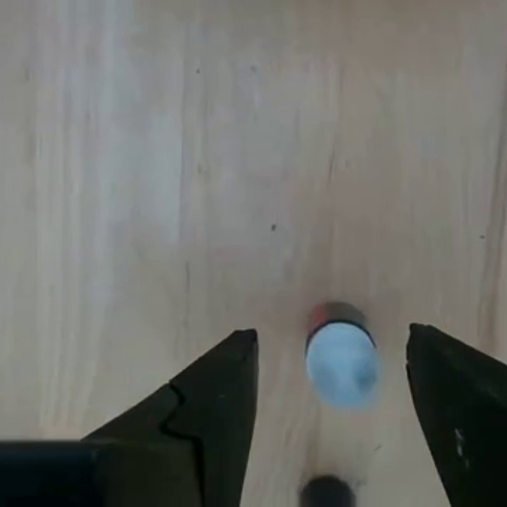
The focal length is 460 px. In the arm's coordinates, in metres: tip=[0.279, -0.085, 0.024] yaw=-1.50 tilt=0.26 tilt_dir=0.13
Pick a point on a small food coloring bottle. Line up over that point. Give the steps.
Small food coloring bottle: at (341, 362)
Spot straight below the gripper: (328, 335)
Offset right in the picture ≈ 0.003 m
Offset up in the picture ≈ -0.006 m
Picture right, in the arm's axes = (cos(yaw), sin(yaw)) = (cos(-1.50), sin(-1.50)) = (0.071, -0.997)
Picture up, in the arm's axes = (-sin(yaw), cos(yaw)) = (0.997, 0.071)
Move = offset right · picture right + offset up · picture up = 0.003 · (0.071, -0.997) + (-0.006) · (0.997, 0.071) = (-0.006, -0.003) m
Target = tip + move = (0.279, -0.085) + (-0.006, -0.003) = (0.273, -0.088) m
Distance to move = √((-0.006)² + (-0.003)²) = 0.007 m
Lined up to begin with (within 0.02 m)? 0.007 < 0.02, so yes
